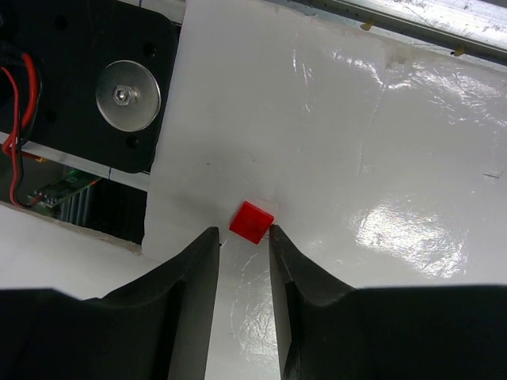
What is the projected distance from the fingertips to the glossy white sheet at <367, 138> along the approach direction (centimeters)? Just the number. 2.3
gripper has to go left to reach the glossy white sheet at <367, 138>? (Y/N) N
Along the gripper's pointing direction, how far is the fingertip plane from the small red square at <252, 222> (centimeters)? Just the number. 0.5
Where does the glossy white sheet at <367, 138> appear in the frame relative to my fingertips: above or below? above
